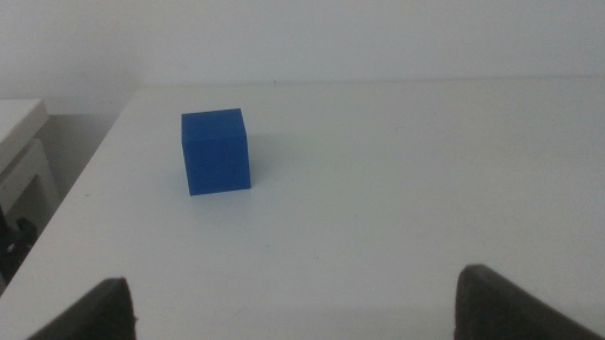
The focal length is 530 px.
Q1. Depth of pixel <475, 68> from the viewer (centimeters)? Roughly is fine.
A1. Maybe 64 centimeters.

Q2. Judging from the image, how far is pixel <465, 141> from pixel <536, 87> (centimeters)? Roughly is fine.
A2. Close to 17 centimeters.

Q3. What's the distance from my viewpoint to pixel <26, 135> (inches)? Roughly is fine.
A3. It's 23 inches away.

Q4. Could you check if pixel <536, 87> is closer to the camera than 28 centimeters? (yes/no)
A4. No

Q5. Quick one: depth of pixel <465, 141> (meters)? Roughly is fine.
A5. Close to 0.52 meters.

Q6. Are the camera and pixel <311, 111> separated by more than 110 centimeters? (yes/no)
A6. No

